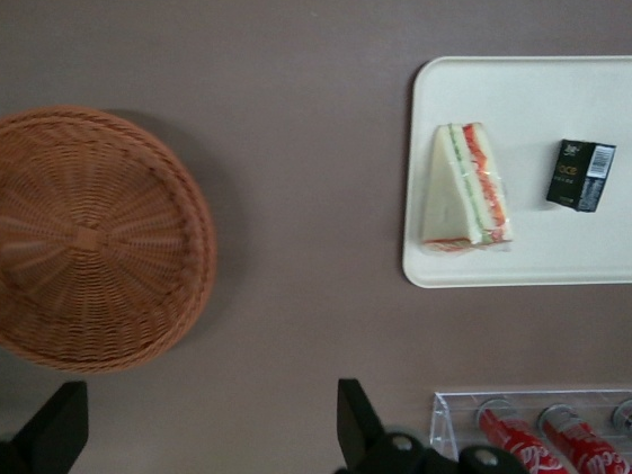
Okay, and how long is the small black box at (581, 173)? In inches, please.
2.8 in.
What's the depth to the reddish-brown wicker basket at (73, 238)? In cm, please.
50.0 cm.
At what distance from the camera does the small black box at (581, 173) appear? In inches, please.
18.1 in.
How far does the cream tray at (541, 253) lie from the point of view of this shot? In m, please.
0.530 m.
